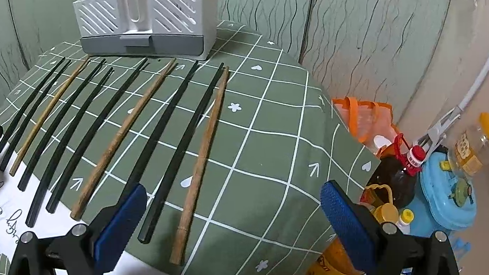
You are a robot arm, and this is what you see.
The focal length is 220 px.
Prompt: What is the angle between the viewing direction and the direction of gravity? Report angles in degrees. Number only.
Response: 42

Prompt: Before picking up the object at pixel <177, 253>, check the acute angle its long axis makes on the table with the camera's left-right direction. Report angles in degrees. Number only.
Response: 83

